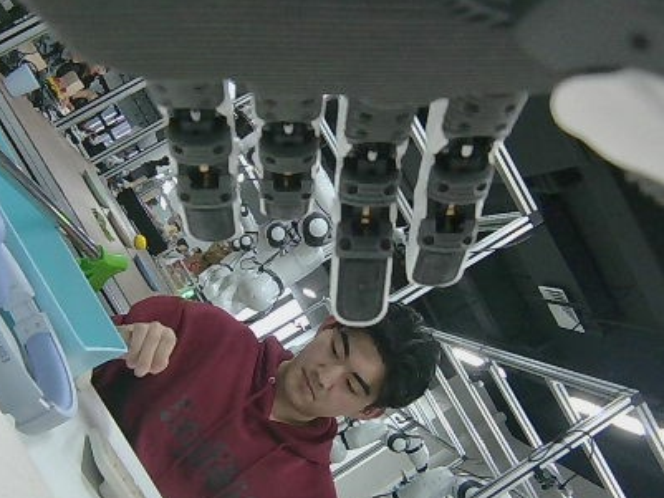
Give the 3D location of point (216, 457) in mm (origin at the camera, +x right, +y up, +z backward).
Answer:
(-193, -348, -1256)

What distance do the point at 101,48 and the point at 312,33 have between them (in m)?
0.028

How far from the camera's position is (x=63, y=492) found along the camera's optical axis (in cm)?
70.3

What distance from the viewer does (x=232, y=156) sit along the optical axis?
0.199m

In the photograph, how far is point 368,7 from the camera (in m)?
0.090

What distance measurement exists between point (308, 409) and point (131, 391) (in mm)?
299

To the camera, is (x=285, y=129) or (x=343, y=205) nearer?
(x=285, y=129)

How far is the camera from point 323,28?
3.70 inches

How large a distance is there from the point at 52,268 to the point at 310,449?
2.239 feet

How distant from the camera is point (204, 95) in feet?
0.556

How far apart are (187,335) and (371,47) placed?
4.111 feet

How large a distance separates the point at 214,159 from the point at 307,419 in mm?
1179

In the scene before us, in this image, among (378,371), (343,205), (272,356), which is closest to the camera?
(343,205)

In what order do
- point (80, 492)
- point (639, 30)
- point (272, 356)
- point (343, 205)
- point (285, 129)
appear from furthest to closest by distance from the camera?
point (272, 356) → point (80, 492) → point (343, 205) → point (285, 129) → point (639, 30)

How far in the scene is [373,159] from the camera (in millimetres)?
205

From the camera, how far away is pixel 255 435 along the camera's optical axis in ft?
4.262

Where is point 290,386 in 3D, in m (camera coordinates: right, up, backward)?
(-0.072, -0.237, -1.307)

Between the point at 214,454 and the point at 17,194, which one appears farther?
the point at 214,454

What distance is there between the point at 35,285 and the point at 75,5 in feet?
1.825

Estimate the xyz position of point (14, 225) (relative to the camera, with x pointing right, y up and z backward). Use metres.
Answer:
(-0.340, 0.025, -0.805)

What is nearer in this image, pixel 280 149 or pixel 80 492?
pixel 280 149

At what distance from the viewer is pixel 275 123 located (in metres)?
0.198

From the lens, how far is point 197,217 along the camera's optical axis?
214mm
